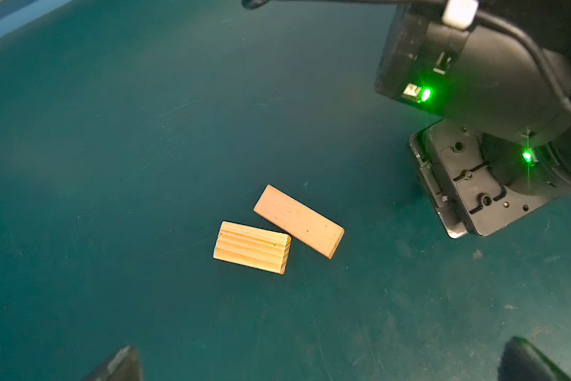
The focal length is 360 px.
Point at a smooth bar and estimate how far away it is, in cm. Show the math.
Location: (299, 221)
Opposite edges: (260, 198), (338, 244)
Size in the image = sqrt((338 - 260)**2 + (244 - 198)**2) = 91 px
True size ~ 7.6 cm
Depth = focal length * true size / size in the image = 360 * 7.6 / 91 = 30.1 cm
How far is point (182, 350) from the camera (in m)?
0.29
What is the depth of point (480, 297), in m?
0.27
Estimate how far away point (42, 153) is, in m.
0.38
